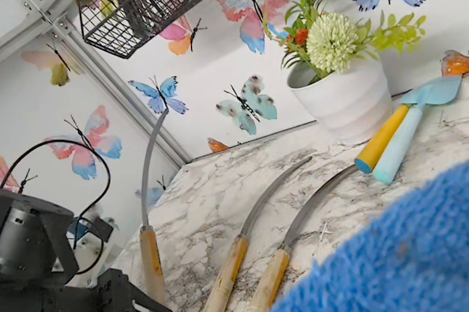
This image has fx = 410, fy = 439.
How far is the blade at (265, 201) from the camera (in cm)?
60.8
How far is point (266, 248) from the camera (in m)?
0.542
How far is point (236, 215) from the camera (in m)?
0.648
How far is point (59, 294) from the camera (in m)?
0.365
